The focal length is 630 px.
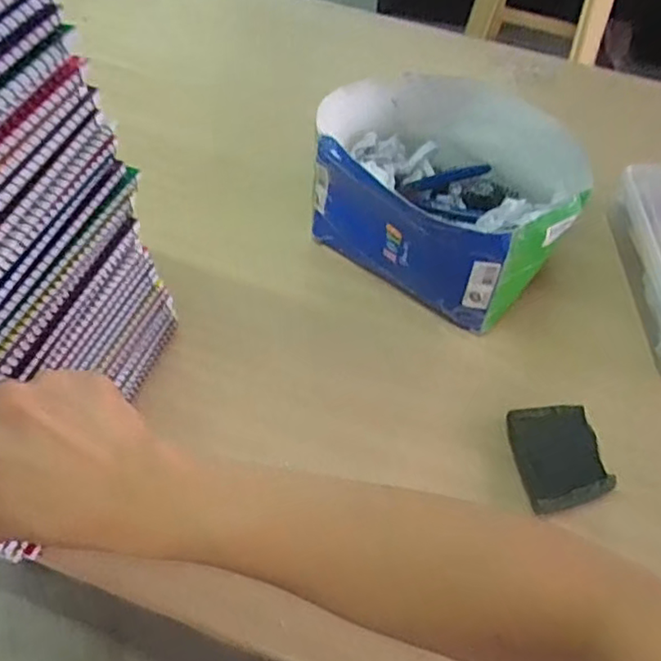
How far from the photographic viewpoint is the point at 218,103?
863mm

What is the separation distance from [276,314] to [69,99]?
1.109ft

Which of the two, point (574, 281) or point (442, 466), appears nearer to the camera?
point (442, 466)

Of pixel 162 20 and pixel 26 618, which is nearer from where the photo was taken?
pixel 162 20

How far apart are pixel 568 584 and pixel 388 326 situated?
42.1 centimetres

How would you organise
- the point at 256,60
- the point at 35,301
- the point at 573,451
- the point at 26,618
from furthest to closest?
the point at 26,618
the point at 256,60
the point at 573,451
the point at 35,301

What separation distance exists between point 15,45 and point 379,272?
1.368 ft

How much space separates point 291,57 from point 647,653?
0.919 metres

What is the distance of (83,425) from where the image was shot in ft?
0.928

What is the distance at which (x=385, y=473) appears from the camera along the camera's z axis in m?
0.571

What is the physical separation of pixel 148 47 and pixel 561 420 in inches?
30.83

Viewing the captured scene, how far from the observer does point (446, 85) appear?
0.675 meters

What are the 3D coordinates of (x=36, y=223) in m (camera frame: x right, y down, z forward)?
(-0.173, -0.063, 0.368)

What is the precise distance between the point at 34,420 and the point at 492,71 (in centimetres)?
83.3

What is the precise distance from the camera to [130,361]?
0.555m

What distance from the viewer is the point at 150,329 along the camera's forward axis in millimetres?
575

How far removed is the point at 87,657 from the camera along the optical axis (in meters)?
1.295

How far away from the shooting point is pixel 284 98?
877 millimetres

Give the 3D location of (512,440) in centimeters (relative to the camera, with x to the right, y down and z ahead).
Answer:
(16.8, 10.1, 57.7)

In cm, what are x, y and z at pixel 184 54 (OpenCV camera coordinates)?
(-21.8, -41.2, 93.5)

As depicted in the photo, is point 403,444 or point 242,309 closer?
point 403,444

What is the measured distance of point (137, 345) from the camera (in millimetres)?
556

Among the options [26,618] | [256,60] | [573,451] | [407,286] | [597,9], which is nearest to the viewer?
[573,451]
